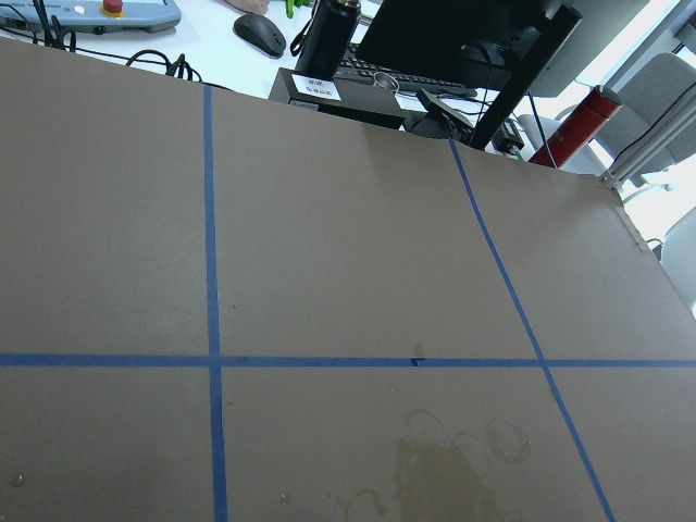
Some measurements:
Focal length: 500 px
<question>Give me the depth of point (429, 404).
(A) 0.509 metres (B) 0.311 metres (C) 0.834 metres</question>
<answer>(A) 0.509 metres</answer>
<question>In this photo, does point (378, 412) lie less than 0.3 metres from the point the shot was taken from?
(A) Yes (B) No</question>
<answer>(B) No</answer>
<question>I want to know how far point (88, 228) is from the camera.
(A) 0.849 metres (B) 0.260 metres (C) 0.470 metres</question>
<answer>(C) 0.470 metres</answer>
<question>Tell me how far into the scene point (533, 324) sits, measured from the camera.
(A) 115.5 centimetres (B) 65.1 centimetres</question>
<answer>(B) 65.1 centimetres</answer>
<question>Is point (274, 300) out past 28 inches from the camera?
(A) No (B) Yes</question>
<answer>(A) No</answer>
